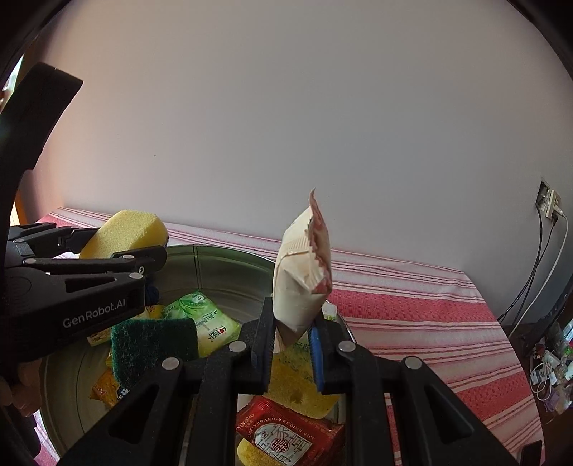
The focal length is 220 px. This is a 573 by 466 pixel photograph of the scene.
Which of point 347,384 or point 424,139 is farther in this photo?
point 424,139

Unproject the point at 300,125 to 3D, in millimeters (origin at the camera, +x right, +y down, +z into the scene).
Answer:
(18, -173, 284)

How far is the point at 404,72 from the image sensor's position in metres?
0.219

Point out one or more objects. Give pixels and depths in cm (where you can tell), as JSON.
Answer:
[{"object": "green-backed sponge", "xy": [154, 344]}, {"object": "yellow sponge", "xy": [297, 384]}, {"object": "white snack packet", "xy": [301, 280], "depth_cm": 8.3}, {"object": "red packet", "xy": [286, 437]}]

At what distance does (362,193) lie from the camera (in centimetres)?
32.8

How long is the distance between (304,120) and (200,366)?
313 mm

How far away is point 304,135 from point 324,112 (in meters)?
0.046

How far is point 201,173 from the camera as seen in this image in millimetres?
329

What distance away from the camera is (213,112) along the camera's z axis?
0.909ft

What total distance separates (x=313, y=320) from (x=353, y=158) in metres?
0.275

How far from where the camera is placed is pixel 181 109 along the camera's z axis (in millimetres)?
273

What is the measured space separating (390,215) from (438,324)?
0.637 ft

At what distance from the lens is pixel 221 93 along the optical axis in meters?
0.262

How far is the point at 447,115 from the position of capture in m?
0.240

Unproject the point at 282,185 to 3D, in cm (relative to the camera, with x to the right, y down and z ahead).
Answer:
(-0.7, -9.4, 33.3)

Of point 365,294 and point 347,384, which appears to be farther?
point 365,294

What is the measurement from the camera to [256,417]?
0.110 metres

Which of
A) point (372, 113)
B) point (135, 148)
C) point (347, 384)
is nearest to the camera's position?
point (347, 384)
